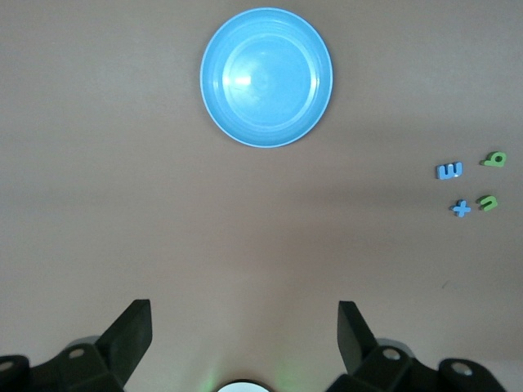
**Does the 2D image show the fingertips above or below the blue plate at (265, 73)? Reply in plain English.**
The fingertips appear below the blue plate at (265, 73) in the 2D image.

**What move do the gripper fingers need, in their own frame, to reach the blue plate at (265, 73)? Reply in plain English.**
The move that takes the tool tip to the blue plate, in its own frame, is 1.3 centimeters to the right, 22.9 centimeters up and 34.7 centimeters forward.

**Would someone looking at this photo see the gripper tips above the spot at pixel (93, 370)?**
Yes.

